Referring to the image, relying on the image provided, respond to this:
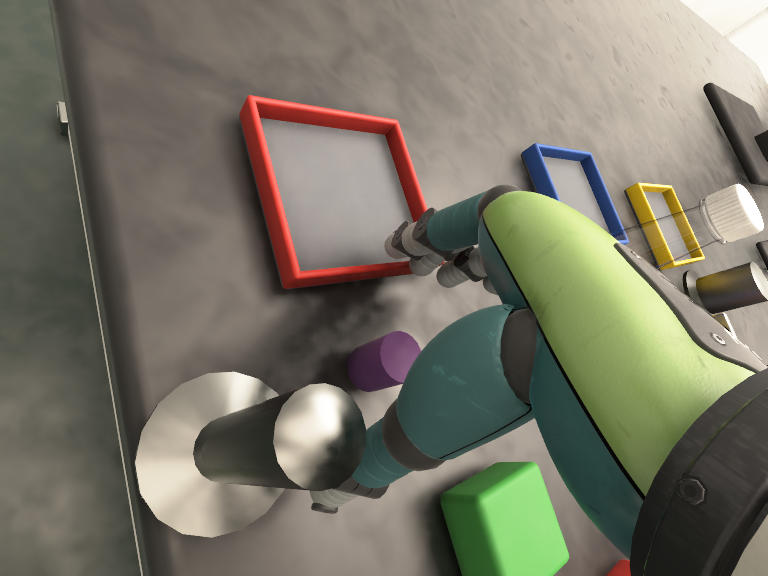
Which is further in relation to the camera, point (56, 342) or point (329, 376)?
point (56, 342)

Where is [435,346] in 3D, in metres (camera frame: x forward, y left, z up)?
(0.109, -0.013, -0.015)

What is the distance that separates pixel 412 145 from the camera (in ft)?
0.984

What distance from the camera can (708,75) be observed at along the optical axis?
0.990 meters

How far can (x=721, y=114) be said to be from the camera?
83.2 cm

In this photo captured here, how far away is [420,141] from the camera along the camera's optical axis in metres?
0.307

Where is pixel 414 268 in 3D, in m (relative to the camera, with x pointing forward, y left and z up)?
(0.226, -0.016, 0.010)

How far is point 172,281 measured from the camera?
0.181 meters

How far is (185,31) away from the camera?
225 millimetres

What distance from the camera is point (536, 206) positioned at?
11.8 cm

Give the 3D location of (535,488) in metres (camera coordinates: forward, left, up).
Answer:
(0.217, -0.076, -0.101)

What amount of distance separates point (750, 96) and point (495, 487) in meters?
1.580

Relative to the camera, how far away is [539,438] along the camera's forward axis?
27.5 centimetres

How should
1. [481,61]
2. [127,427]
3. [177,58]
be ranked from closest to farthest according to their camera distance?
[127,427] < [177,58] < [481,61]

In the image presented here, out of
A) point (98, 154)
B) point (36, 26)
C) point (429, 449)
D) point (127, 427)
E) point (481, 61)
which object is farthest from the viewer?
point (36, 26)

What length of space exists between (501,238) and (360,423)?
0.061 metres

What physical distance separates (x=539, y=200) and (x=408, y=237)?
7.9 cm

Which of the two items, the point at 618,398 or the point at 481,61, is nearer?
the point at 618,398

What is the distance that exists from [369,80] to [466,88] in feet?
0.358

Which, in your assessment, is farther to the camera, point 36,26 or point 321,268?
point 36,26

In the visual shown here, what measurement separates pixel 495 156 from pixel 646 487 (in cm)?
32.7

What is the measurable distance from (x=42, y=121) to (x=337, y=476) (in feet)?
3.621

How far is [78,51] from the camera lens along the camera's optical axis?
0.628ft
